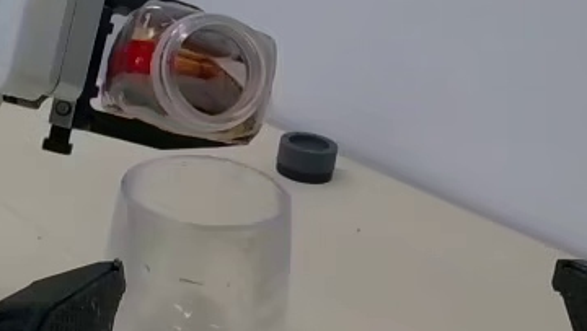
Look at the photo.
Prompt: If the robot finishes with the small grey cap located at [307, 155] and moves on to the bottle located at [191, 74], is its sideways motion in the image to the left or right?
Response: left

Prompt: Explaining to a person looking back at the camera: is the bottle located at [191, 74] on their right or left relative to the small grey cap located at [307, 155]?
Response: right

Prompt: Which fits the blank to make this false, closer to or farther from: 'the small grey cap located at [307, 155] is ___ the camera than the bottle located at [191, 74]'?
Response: closer to

